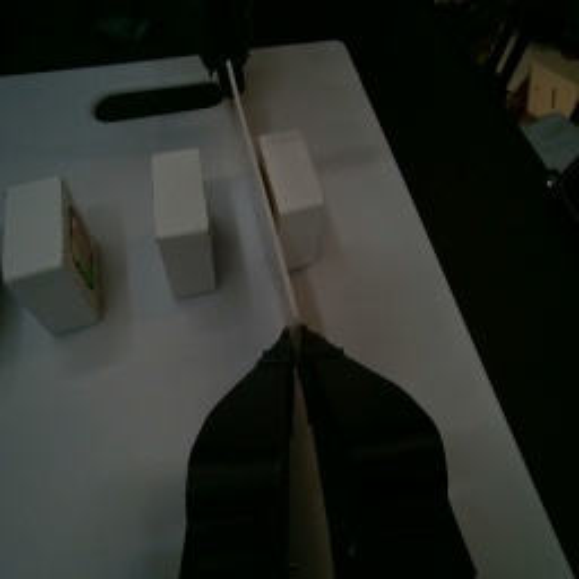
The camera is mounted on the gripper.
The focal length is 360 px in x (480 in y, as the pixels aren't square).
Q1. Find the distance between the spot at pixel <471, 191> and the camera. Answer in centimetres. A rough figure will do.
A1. It's 20 cm away.

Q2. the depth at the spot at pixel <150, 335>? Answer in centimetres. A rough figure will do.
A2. Looks like 15 cm.

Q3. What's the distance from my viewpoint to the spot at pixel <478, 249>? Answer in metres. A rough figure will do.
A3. It's 0.19 m away.

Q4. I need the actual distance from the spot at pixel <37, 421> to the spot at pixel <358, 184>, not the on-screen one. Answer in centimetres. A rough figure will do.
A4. Just about 17 cm.

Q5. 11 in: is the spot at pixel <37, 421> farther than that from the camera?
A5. no

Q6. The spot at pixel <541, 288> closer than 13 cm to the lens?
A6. no

